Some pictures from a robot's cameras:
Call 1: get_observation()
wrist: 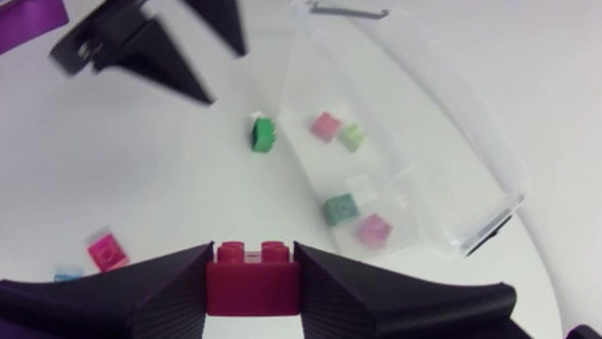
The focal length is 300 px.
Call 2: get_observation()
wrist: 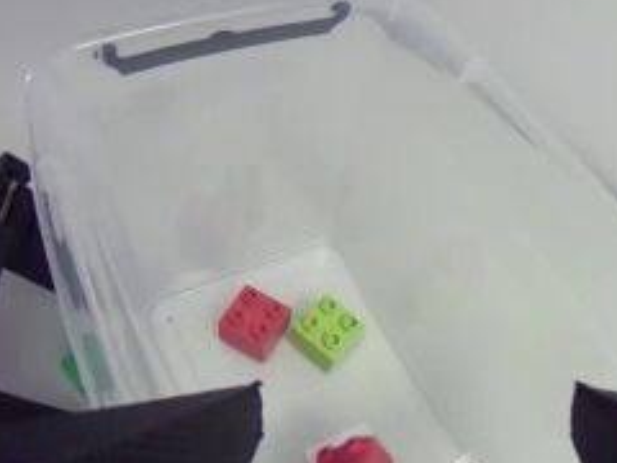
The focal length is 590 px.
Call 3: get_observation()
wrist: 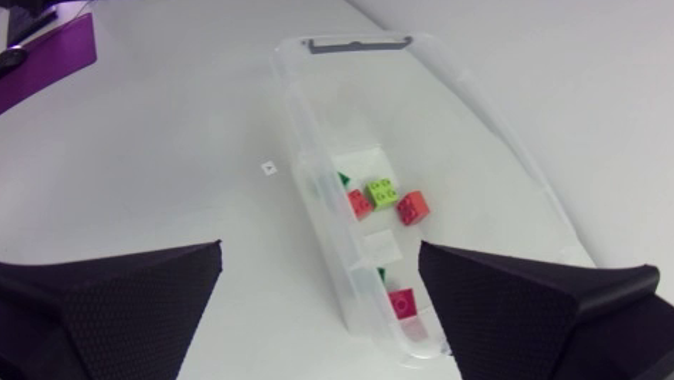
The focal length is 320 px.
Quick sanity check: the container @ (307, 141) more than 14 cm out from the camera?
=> yes
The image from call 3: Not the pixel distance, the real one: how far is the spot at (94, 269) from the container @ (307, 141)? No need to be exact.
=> About 18 cm apart.
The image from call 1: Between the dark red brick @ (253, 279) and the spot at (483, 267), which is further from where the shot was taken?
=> It would be the spot at (483, 267).
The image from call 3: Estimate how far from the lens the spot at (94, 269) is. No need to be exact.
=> The depth is 5 cm.
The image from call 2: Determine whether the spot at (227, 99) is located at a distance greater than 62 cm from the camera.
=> no
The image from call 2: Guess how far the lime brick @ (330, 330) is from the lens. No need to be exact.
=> That's 33 cm.
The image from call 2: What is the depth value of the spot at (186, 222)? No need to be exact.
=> Somewhere near 32 cm.
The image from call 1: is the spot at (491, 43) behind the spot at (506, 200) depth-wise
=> yes
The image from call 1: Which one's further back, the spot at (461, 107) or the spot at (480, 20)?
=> The spot at (480, 20) is deeper.
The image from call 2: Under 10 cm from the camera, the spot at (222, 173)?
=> no
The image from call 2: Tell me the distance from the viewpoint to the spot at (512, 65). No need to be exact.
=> About 48 cm from the camera.
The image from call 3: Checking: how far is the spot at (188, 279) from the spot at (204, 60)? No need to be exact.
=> approx 51 cm
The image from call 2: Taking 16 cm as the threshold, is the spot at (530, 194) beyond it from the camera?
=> yes
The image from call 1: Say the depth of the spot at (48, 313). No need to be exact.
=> Approximately 3 cm.
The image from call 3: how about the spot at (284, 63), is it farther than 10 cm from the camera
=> yes
